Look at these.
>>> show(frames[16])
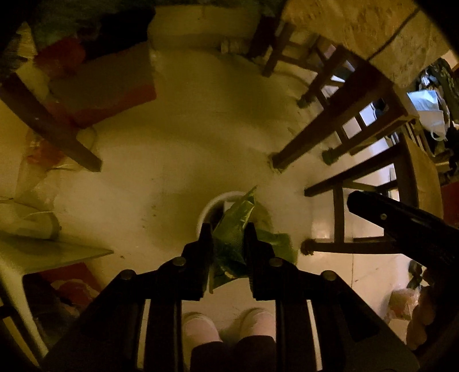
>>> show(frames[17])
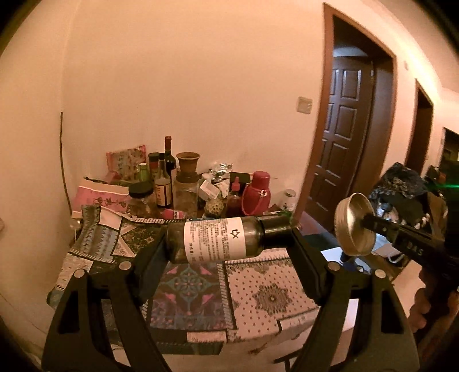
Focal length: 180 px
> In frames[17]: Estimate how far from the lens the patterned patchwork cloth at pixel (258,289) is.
393 millimeters.
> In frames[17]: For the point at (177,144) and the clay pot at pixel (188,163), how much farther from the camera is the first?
215 millimeters.
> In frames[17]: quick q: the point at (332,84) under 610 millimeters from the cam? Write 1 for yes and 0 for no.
0
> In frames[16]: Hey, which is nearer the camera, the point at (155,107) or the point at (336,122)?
The point at (336,122).
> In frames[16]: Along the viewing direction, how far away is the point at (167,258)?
452 millimeters.
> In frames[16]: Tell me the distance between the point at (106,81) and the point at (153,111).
218 millimeters.
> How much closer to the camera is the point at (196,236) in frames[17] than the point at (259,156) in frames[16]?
499 millimeters.
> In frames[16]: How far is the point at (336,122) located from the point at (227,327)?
655 millimeters.
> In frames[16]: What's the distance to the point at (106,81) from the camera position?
368 millimeters.
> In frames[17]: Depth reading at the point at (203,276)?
419 millimeters.
